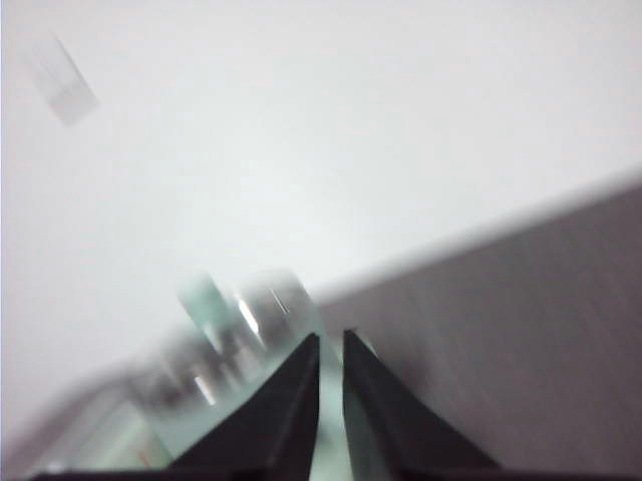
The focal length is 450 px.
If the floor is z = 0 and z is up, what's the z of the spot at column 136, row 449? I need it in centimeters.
8.8 centimetres
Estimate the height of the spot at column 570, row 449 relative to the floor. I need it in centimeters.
0.0 centimetres
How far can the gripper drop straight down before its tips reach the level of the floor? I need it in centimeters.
20.3 centimetres
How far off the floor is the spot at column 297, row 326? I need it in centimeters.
14.1 centimetres
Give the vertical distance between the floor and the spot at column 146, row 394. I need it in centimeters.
13.9 centimetres
